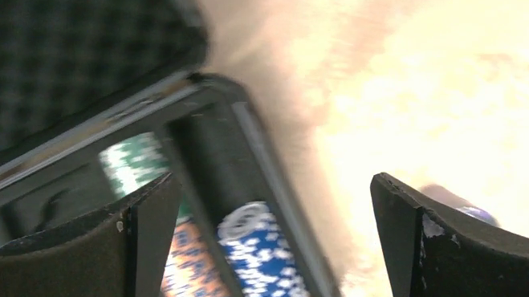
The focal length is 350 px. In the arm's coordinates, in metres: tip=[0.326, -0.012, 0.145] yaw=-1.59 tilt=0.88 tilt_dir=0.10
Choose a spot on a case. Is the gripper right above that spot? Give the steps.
Case: at (71, 42)
Going straight down, the gripper lands at: (300, 158)
Error right in the image ≈ -0.145 m
Error up in the image ≈ 0.080 m
Image right, in the arm's axes = (cos(yaw), sin(yaw)) = (cos(-1.59), sin(-1.59)) = (-0.019, -1.000)
Image up, in the arm's axes = (-sin(yaw), cos(yaw)) = (1.000, -0.019)
Move = error right · image right + error up · image up = -0.145 · (-0.019, -1.000) + 0.080 · (1.000, -0.019) = (0.083, 0.143) m
Goal = tip + move = (0.326, -0.012) + (0.083, 0.143) = (0.409, 0.131) m
Distance to move = √(0.083² + 0.143²) = 0.165 m
Lined up (within 0.02 m)? 0.165 ≥ 0.02, so no
